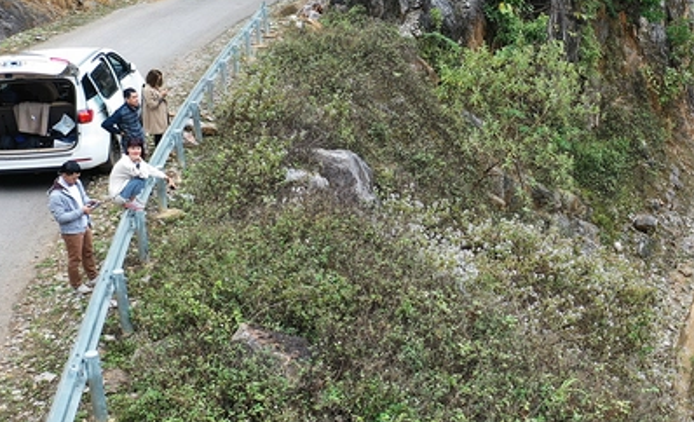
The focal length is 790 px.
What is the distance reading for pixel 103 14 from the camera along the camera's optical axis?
2135 cm

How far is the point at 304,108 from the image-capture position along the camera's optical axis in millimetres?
12687

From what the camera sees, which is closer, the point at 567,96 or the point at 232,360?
the point at 232,360

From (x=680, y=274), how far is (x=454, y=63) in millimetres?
7332

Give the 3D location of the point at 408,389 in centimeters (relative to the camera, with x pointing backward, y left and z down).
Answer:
(-770, -60, 170)

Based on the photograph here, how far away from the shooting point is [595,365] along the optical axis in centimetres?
944

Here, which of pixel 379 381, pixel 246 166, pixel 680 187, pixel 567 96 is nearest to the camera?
pixel 379 381

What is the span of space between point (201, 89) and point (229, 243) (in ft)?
13.7

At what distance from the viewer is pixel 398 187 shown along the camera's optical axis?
12736mm

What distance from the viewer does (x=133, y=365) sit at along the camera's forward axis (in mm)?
7573

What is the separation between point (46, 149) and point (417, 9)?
349 inches

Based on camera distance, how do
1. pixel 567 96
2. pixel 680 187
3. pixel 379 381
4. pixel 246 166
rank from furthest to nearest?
1. pixel 680 187
2. pixel 567 96
3. pixel 246 166
4. pixel 379 381

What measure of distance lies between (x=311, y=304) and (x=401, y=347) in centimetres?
103

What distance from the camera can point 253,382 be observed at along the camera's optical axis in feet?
24.0

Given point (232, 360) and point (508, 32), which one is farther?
point (508, 32)

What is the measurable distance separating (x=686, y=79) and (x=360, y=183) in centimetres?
1476

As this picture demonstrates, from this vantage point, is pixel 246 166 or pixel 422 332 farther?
pixel 246 166

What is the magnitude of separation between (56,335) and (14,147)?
3604 mm

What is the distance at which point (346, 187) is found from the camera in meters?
11.4

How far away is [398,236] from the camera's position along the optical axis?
10.2m

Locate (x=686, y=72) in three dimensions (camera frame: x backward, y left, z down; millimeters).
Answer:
(-22484, -10109, -4115)

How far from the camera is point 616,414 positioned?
8.74 m

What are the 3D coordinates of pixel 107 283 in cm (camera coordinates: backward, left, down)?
(-758, 215, 64)
